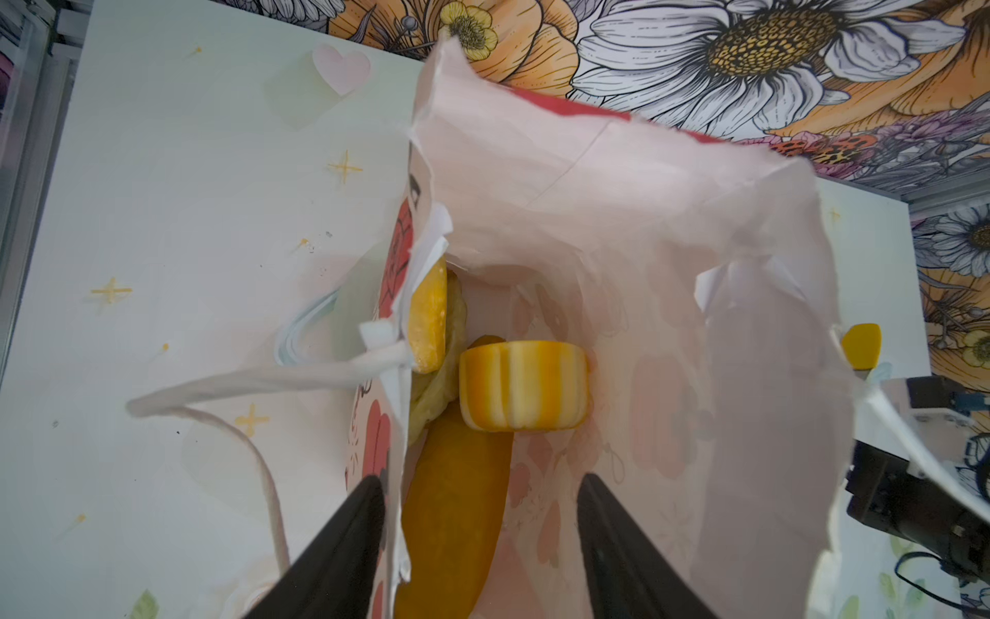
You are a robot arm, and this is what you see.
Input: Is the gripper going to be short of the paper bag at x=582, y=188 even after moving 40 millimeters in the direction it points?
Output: yes
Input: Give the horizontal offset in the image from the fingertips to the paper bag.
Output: right: 34 millimeters
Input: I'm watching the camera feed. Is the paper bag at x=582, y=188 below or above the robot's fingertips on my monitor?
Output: above
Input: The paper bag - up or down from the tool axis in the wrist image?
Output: up
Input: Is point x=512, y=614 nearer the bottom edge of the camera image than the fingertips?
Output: yes
